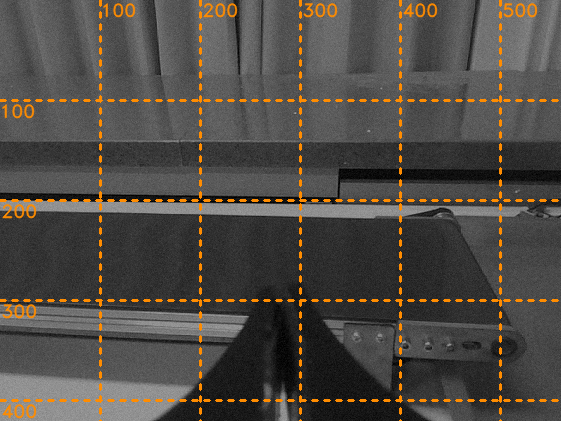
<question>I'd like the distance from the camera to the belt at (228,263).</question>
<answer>363mm</answer>
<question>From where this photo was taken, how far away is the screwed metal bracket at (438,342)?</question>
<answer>287mm</answer>
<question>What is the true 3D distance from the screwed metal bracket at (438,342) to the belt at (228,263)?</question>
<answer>171mm</answer>
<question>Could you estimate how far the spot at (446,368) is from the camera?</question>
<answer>304mm</answer>
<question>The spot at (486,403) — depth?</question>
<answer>311mm</answer>
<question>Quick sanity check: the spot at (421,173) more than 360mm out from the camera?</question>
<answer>yes</answer>
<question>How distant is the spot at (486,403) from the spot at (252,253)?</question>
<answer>208mm</answer>
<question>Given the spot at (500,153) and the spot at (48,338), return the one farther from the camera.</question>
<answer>the spot at (500,153)</answer>
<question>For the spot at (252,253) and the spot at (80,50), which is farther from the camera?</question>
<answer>the spot at (80,50)</answer>
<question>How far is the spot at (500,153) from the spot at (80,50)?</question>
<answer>1197mm</answer>
